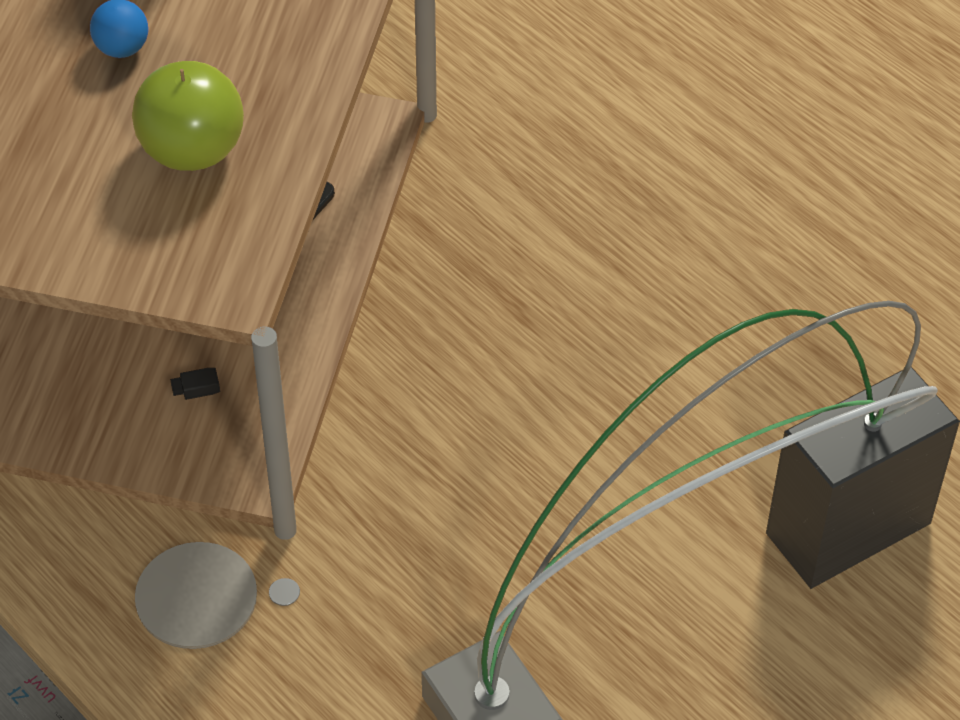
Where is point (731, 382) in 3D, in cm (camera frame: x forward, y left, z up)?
(190.9, -20.0, -1.8)

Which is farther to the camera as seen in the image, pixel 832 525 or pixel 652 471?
pixel 652 471

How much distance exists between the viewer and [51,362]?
190.1 cm

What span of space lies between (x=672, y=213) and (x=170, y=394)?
1.480ft

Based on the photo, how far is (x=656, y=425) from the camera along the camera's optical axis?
1883 millimetres

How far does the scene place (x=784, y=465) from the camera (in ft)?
5.702

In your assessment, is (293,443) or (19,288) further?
(293,443)

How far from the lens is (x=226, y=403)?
1.877m

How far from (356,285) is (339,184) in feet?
0.361

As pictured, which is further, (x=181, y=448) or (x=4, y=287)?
(x=181, y=448)

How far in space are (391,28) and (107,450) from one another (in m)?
0.513

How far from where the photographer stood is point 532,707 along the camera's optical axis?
1.687 meters

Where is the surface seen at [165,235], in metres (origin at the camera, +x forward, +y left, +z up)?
(1.683, 0.221, 0.087)

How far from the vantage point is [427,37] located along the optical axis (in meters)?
1.993

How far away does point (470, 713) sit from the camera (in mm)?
1684

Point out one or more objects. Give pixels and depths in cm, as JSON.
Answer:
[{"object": "plug", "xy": [196, 383], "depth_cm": 187.1}, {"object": "coaster", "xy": [196, 595], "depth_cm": 178.3}]

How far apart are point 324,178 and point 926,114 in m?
0.621

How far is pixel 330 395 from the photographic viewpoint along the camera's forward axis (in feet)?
6.219
